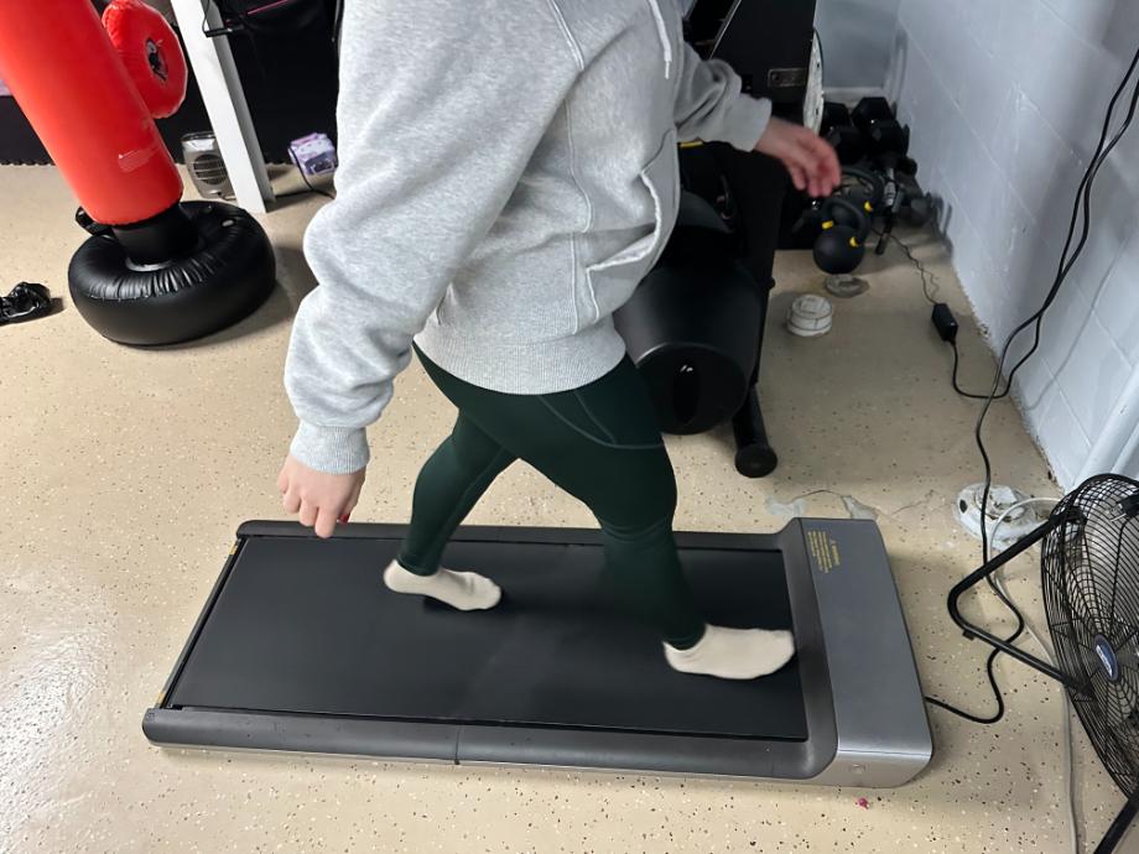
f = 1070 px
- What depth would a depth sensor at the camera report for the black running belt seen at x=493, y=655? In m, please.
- 2.02 meters.
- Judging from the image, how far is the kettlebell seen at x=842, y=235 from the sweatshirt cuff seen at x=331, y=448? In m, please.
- 1.91 meters.
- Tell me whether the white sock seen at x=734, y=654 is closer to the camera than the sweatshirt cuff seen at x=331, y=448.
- Nope.
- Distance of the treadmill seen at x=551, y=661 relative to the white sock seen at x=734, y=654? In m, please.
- 0.34 meters.
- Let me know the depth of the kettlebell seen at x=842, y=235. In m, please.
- 2.90 meters.
